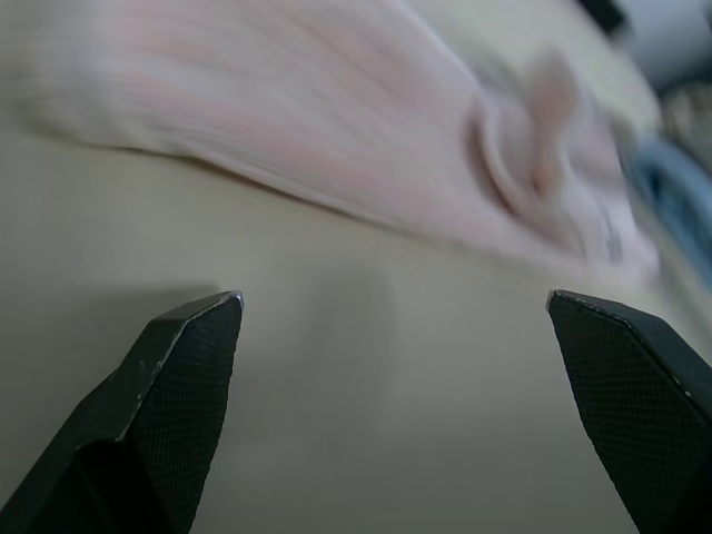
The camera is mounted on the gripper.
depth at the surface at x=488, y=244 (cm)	18.4
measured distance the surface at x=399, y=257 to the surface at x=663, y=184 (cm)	35.2
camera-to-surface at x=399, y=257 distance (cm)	14.9
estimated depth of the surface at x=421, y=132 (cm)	18.5
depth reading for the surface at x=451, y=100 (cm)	20.2
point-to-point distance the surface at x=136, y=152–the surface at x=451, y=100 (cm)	14.6
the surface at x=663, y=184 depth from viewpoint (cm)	38.1
